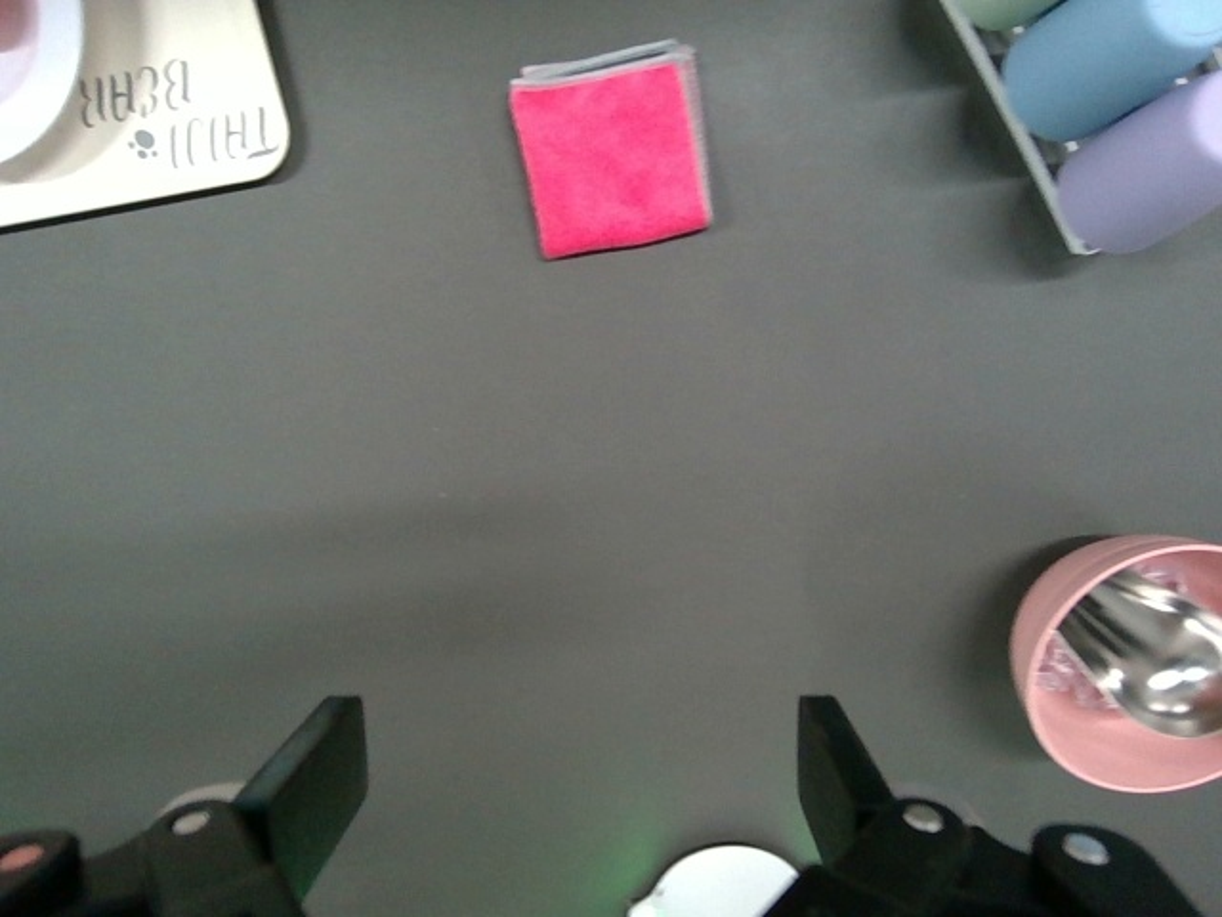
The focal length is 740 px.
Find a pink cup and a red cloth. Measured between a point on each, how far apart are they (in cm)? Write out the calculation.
Pink cup: pixel (1093, 742), depth: about 56.4 cm
Red cloth: pixel (611, 148), depth: about 50.4 cm
Difference across the image: about 56.8 cm
Depth difference = 56.4 - 50.4 = 6.0 cm
Distance = sqrt(difference across the image^2 + depth difference^2) = sqrt(56.8^2 + 6.0^2) = 57.1 cm
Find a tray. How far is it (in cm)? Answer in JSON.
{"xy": [144, 106], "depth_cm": 51.1}
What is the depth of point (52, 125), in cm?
51.6
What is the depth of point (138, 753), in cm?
64.9
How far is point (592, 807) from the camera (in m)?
0.65
